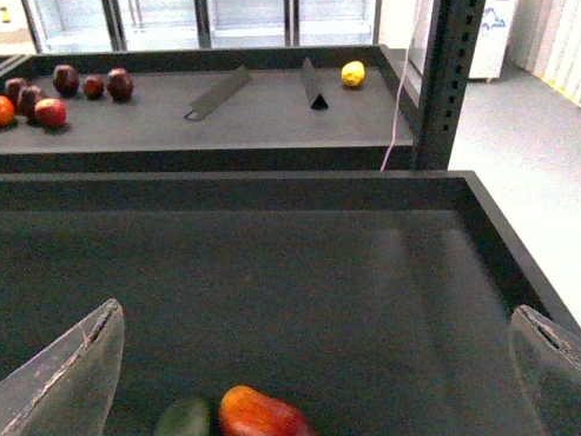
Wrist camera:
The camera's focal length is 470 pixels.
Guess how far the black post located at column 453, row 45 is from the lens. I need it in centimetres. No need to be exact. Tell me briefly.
The camera is 72 centimeters from the black post located at column 453, row 45.
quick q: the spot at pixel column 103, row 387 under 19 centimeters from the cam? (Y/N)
Y
